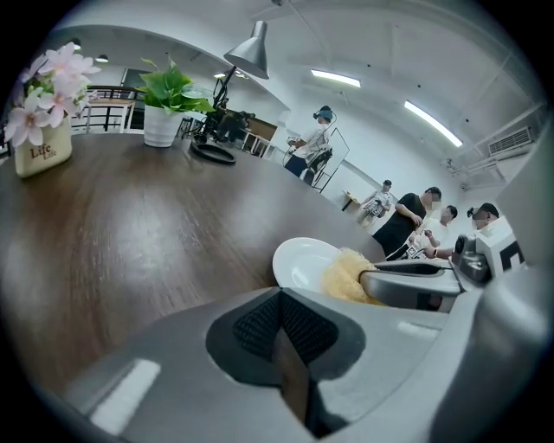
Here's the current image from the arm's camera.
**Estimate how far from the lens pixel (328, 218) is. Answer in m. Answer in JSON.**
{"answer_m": 0.413}

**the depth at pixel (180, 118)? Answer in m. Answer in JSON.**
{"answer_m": 0.223}

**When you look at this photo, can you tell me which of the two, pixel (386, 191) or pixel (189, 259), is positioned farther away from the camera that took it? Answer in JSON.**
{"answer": "pixel (386, 191)"}

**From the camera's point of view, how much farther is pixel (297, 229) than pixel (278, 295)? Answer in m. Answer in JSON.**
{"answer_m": 0.147}

